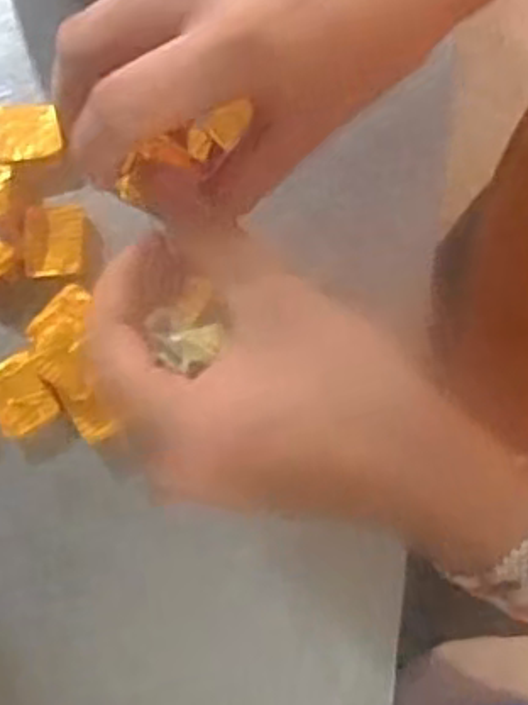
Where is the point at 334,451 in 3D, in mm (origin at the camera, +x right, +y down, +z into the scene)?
(20, 28, 290)

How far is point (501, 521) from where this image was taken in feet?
0.968

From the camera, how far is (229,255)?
304mm

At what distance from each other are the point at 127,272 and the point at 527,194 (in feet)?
0.850

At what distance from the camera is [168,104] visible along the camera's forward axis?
0.261 metres

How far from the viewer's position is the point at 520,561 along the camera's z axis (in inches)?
11.55

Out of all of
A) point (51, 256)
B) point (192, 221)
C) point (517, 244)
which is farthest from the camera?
point (517, 244)

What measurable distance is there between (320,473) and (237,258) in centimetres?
7.0

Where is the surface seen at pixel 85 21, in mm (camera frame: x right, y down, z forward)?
(-52, -95, 275)

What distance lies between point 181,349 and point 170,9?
0.098 m

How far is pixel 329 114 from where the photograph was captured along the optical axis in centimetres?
29.3

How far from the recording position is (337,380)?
29.1cm

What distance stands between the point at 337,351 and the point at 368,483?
3.9cm

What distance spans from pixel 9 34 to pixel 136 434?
232 mm

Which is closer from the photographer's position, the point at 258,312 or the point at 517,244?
the point at 258,312

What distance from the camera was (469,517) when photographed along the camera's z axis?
0.295 meters

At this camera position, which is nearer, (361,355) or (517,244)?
(361,355)

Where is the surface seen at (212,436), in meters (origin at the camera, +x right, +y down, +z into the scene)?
(-0.015, 0.024, 0.287)

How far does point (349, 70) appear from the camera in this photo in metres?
0.281

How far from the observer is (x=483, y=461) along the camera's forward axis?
0.294m

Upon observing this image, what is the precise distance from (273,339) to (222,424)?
0.029m

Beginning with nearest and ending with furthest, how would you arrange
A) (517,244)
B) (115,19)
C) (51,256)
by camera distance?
1. (115,19)
2. (51,256)
3. (517,244)

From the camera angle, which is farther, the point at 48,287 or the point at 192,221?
the point at 48,287
